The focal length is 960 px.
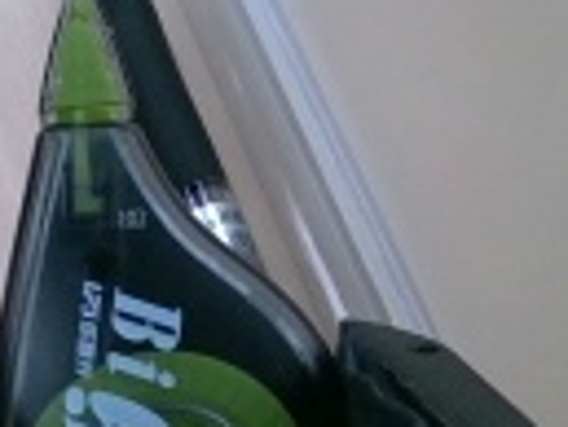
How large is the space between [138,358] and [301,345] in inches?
0.62

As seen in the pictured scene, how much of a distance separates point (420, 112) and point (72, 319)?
0.300ft

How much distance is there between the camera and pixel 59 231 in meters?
0.093

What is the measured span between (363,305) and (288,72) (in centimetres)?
4.2

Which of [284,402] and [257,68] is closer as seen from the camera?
[284,402]

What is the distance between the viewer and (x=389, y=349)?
9.5 centimetres

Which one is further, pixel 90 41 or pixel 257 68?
pixel 257 68

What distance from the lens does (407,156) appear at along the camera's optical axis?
0.164 metres

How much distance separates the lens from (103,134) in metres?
0.096

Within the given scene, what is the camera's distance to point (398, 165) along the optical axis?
0.164 m

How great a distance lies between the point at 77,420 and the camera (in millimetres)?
88

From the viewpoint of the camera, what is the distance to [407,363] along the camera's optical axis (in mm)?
92

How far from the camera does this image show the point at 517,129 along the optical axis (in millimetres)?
169

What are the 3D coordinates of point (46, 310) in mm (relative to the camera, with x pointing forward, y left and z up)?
(91, 23, -9)

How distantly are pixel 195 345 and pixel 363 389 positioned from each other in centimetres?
1.6

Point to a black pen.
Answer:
[151,77]

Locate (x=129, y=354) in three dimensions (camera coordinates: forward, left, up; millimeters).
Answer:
(91, 15, -13)
